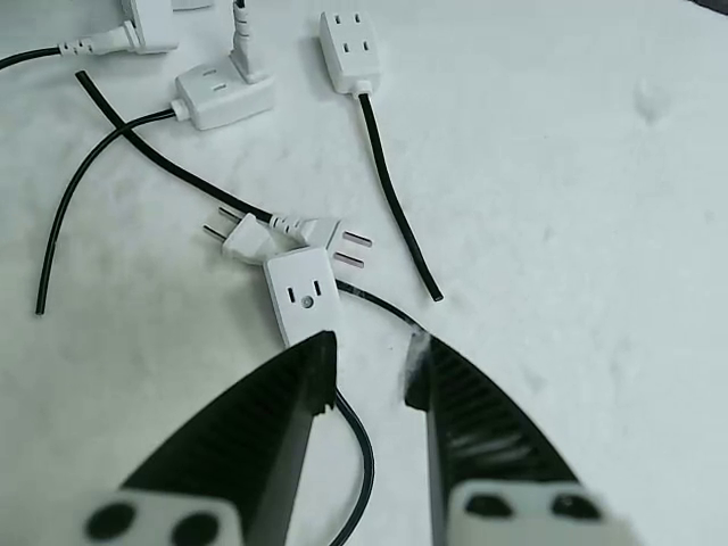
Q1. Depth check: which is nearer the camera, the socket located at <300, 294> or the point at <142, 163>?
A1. The socket located at <300, 294>.

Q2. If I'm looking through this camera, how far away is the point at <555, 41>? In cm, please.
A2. About 34.6 cm.

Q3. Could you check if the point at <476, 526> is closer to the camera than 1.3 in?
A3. No.

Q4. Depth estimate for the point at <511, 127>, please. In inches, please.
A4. About 12.3 in.

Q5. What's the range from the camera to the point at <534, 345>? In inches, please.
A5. About 10.4 in.

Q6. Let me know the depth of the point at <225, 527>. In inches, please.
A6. About 2.9 in.

